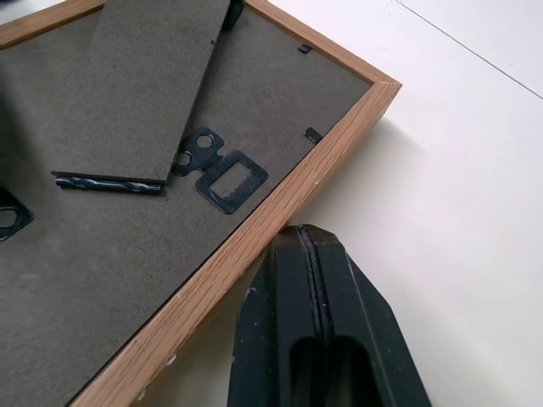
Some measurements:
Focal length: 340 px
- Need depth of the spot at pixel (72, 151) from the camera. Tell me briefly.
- It's about 9.8 cm away.
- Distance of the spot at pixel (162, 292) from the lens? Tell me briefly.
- The camera is 8.0 cm from the spot at pixel (162, 292).
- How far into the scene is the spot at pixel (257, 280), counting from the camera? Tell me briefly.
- Depth: 7.4 cm.
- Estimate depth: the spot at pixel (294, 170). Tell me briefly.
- Roughly 10.6 cm.
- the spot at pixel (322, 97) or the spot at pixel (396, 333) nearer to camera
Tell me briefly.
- The closer one is the spot at pixel (396, 333).
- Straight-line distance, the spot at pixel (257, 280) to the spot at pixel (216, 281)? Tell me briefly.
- The distance is about 1.4 cm.
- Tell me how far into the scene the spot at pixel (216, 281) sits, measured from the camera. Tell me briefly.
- 8.3 cm or so.
